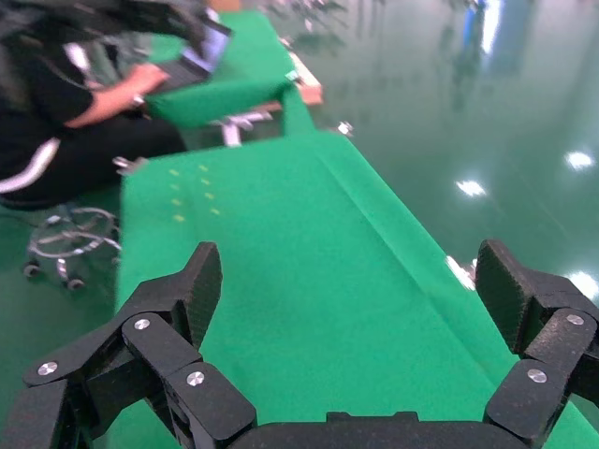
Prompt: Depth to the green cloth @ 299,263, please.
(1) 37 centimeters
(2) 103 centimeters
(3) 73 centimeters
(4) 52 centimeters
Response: 3

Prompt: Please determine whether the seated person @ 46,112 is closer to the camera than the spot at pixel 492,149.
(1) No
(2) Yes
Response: 2

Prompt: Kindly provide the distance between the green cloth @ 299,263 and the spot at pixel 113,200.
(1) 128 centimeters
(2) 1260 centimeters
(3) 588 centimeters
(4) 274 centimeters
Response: 1

